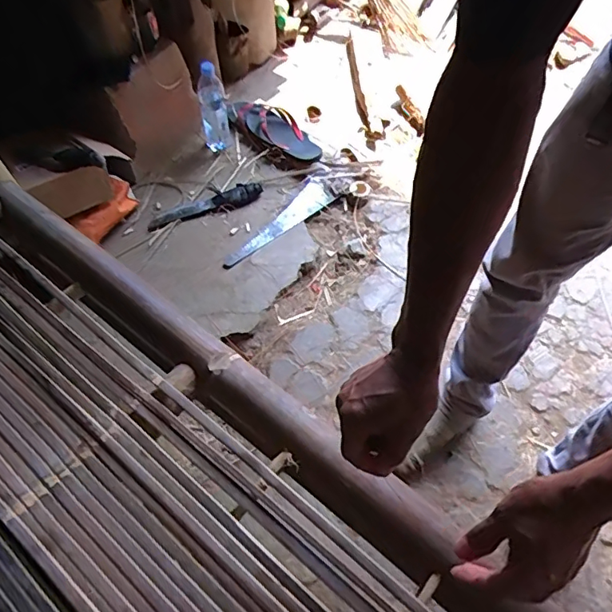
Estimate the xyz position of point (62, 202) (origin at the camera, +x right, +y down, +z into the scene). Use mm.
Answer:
(-521, -221, 1091)

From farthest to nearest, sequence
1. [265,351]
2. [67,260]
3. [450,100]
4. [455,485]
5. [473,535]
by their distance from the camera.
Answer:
1. [265,351]
2. [455,485]
3. [67,260]
4. [473,535]
5. [450,100]

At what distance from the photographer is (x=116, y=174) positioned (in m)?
1.182

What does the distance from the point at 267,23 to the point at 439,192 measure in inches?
55.57

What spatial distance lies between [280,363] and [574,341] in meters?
0.643

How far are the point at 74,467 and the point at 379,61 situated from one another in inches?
57.41

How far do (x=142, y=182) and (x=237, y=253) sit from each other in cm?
32.9

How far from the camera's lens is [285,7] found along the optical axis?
1.654 meters

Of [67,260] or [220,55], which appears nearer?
[67,260]

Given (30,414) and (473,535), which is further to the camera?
(30,414)

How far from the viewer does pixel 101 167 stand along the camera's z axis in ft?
3.593

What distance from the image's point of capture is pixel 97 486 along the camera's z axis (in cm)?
61.0

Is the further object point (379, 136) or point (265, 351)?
point (379, 136)

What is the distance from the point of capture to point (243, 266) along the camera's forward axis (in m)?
1.198

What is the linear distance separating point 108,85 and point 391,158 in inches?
29.06

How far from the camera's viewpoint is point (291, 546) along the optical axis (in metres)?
0.582

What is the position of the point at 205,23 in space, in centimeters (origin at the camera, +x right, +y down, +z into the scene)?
(-26.9, -75.6, 136.5)

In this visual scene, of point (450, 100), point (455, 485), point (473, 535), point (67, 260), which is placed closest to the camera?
point (450, 100)

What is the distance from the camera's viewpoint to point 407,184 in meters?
1.382

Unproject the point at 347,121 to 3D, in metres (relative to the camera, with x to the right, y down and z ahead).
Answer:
(0.120, -0.530, 1.459)

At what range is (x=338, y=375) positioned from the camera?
3.520 feet

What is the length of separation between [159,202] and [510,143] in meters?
1.048

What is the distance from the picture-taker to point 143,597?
54.0 cm
